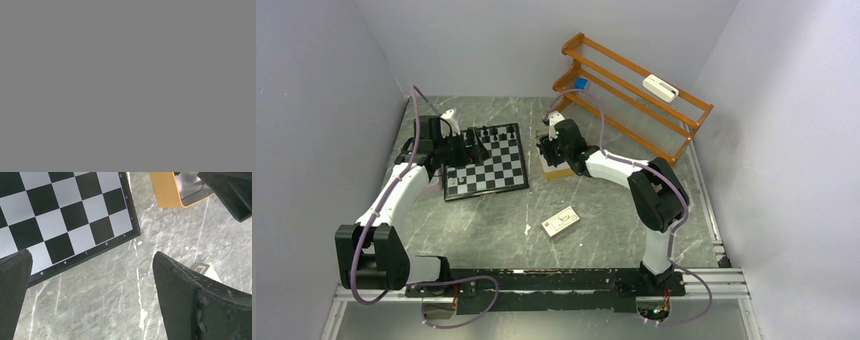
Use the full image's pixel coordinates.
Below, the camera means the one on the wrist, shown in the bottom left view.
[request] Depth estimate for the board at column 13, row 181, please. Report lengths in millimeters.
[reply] About 242 mm.
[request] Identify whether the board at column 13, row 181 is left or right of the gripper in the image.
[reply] Left for the board at column 13, row 181.
